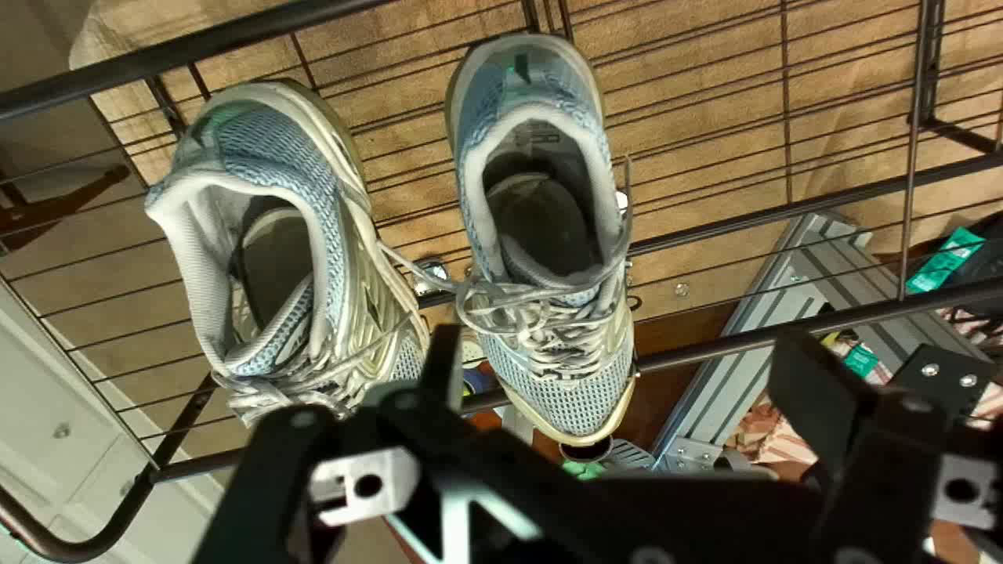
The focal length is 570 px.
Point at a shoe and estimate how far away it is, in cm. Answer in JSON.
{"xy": [353, 322], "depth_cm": 30.6}
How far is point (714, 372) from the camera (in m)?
0.808
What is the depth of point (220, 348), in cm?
28.1
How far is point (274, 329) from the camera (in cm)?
27.2
